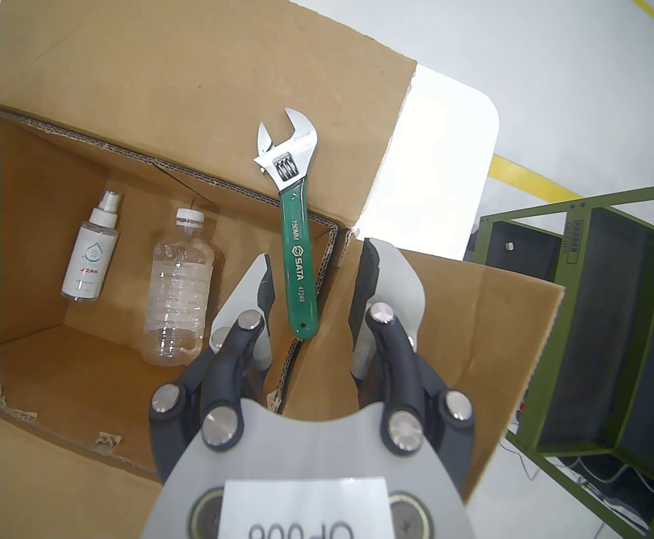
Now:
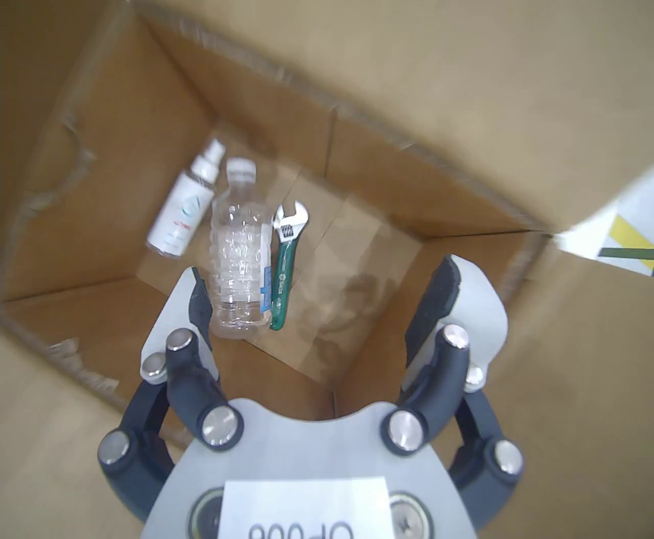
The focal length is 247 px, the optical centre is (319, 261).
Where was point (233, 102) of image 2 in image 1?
[105, 161]
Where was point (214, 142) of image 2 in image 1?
[108, 193]
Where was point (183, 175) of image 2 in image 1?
[83, 228]
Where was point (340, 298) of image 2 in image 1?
hidden
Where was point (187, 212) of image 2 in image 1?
[91, 258]
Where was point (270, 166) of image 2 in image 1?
[166, 203]
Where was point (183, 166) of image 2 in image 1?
[82, 220]
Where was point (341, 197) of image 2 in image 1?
[233, 219]
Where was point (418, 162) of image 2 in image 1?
[232, 192]
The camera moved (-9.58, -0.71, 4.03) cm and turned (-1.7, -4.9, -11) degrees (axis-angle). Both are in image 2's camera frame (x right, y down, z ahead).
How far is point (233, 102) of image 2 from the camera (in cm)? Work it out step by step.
Same point in image 1: (105, 161)
Lens distortion: too large to triangulate
Depth ≈ 20.9 cm
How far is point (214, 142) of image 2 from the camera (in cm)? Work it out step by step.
Same point in image 1: (108, 193)
Lens distortion: too large to triangulate
Depth ≈ 26.6 cm
